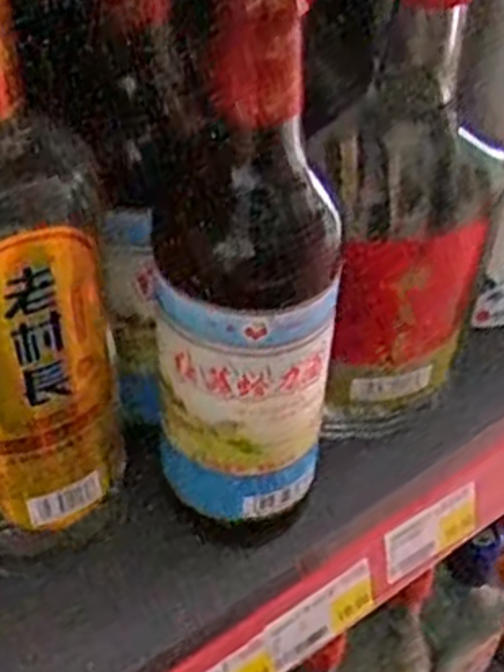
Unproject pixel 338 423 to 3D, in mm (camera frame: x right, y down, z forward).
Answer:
(38, 39, 433)

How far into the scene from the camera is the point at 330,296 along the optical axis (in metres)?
0.341

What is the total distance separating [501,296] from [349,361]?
0.395ft

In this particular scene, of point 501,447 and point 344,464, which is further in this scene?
point 501,447

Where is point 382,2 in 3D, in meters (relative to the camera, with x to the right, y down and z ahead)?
(0.047, -0.119, 0.365)

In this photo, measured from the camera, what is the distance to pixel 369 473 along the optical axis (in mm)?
441

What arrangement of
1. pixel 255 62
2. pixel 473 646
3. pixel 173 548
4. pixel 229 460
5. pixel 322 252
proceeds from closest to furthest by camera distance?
pixel 255 62 → pixel 322 252 → pixel 229 460 → pixel 173 548 → pixel 473 646

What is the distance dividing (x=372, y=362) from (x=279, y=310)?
11.0 centimetres

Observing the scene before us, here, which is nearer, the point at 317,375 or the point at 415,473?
the point at 317,375

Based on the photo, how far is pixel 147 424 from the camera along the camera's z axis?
40.9cm

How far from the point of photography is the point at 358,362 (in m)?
0.436

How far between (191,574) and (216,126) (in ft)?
0.634

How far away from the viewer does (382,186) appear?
0.400 metres

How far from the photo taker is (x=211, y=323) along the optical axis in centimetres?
33.5

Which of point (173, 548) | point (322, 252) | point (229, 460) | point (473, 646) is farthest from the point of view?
point (473, 646)

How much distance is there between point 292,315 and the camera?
33.8cm

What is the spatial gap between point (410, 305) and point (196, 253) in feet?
0.423

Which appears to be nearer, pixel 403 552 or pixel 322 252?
pixel 322 252

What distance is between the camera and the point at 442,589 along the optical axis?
57.5 centimetres

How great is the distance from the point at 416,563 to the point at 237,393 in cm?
16.2

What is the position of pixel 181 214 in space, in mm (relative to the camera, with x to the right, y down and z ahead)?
(-23, -40, 330)

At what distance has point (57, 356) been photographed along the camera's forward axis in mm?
324
